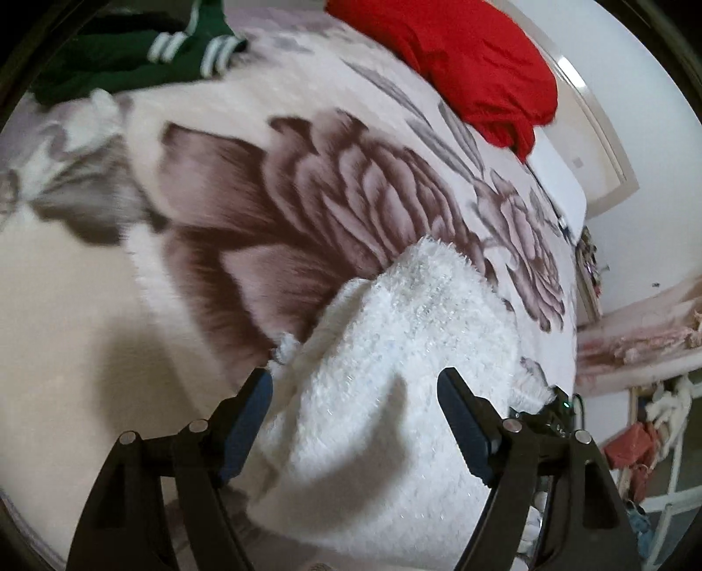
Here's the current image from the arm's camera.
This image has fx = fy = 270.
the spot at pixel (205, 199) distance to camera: 19.4 cm
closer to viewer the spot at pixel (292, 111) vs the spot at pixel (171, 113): the spot at pixel (171, 113)
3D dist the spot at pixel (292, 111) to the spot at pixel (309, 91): 6.2 cm
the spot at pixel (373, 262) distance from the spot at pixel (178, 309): 18.6 cm
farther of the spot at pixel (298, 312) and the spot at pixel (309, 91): the spot at pixel (309, 91)
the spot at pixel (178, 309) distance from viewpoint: 16.4 cm
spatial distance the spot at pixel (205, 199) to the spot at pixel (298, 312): 12.9 cm
